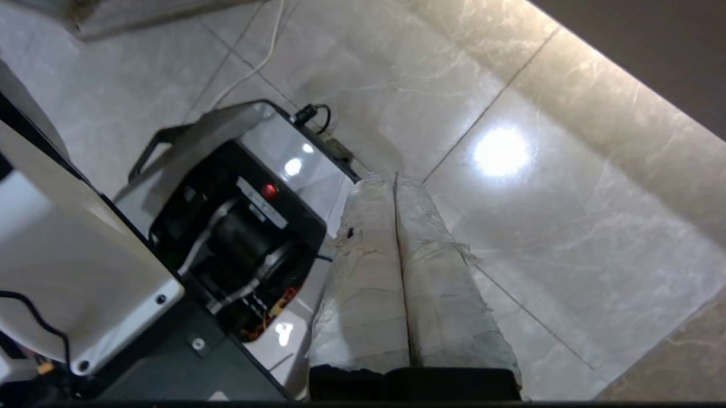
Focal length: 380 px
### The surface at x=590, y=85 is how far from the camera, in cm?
77 centimeters.

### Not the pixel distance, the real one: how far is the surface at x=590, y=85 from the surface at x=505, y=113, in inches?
7 inches.

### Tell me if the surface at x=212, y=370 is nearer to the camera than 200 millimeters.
No.

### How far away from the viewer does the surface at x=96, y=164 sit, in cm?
107 centimeters.

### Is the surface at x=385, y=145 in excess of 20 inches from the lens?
Yes.

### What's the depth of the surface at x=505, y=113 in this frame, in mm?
818 millimeters.

